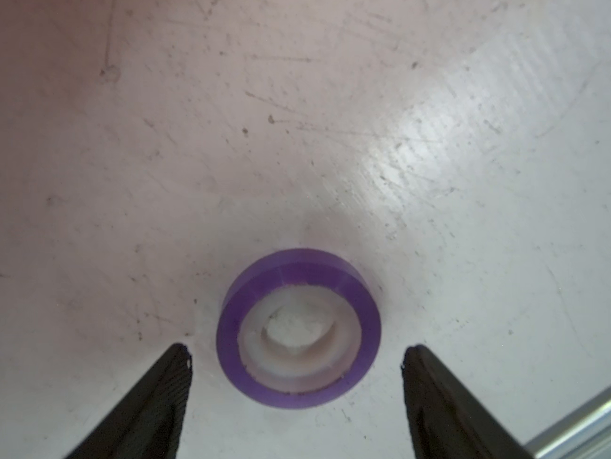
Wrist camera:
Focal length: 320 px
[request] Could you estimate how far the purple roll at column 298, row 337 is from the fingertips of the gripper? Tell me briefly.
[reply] Measured from the fingertips, the purple roll at column 298, row 337 is 14 millimeters away.
